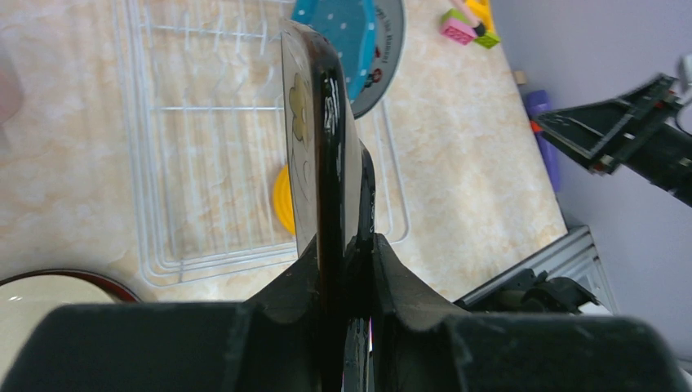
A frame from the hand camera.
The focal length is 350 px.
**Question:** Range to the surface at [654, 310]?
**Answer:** 72.3 centimetres

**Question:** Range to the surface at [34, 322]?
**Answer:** 36.6 centimetres

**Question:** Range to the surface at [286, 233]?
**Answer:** 50.5 centimetres

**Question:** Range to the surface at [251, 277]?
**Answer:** 47.6 centimetres

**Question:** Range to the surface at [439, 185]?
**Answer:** 63.3 centimetres

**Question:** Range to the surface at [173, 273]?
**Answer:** 43.8 centimetres

